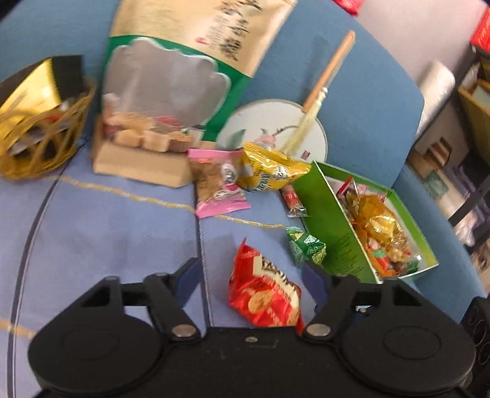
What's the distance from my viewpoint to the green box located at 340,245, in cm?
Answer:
26.1 cm.
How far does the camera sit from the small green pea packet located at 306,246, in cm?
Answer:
25.2 cm.
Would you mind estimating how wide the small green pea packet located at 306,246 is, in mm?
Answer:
36 mm.
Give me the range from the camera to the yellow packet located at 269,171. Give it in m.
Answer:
0.261 m.
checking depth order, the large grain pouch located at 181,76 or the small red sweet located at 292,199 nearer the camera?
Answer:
The large grain pouch.
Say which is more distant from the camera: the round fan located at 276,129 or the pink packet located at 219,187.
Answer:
The round fan.
